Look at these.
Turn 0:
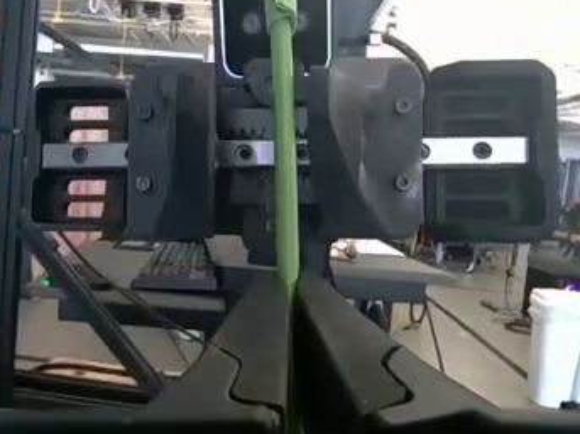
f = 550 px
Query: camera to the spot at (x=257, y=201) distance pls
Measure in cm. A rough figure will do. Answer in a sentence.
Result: It's roughly 19 cm from the lens.
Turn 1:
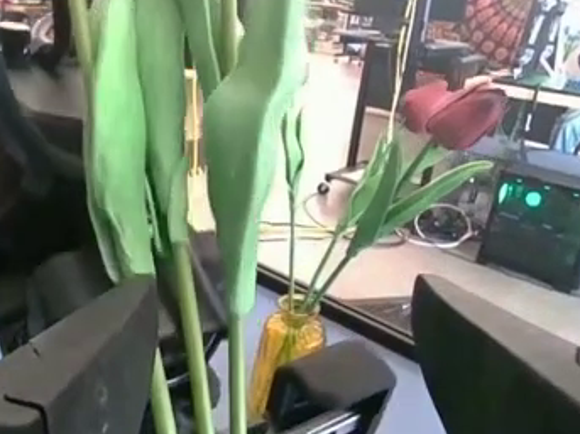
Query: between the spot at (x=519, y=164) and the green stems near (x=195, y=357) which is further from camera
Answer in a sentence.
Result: The spot at (x=519, y=164) is more distant.
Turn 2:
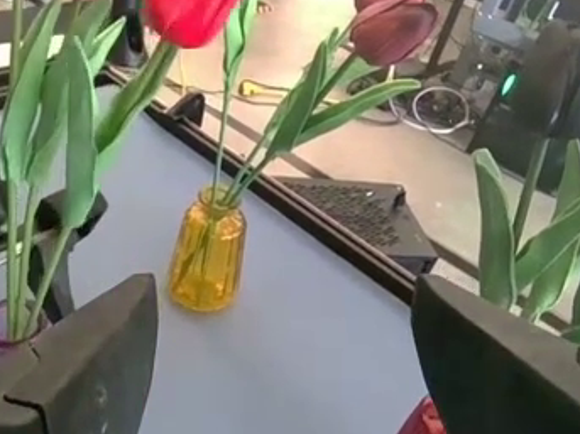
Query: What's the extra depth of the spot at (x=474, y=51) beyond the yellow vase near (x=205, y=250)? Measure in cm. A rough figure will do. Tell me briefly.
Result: 280 cm farther.
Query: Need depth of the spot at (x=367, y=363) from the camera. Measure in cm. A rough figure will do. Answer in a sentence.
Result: The spot at (x=367, y=363) sits about 51 cm away.
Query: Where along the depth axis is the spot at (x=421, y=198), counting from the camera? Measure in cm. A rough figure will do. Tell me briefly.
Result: Maybe 251 cm.
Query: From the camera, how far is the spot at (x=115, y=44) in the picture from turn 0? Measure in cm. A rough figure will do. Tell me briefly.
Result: Around 475 cm.
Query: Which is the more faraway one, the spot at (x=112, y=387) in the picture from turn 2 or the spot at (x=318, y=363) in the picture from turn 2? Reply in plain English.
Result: The spot at (x=318, y=363) in the picture from turn 2, by depth.
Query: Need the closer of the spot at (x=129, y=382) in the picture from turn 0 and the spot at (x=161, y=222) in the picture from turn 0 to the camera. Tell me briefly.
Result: Closer: the spot at (x=161, y=222) in the picture from turn 0
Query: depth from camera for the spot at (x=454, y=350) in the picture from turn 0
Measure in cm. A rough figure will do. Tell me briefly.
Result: About 386 cm from the camera.
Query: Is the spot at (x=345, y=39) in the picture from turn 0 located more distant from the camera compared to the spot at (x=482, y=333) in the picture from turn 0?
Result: No
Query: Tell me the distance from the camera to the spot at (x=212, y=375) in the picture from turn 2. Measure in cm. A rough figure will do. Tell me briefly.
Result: 45 cm from the camera.
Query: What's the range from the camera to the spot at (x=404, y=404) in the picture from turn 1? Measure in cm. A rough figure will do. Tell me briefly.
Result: Around 54 cm.
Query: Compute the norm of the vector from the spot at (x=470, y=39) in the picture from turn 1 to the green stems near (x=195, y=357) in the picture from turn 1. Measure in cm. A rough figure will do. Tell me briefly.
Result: About 345 cm.
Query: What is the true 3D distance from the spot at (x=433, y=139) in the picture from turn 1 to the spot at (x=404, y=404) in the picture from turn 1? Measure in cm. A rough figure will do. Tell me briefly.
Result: Approximately 31 cm.
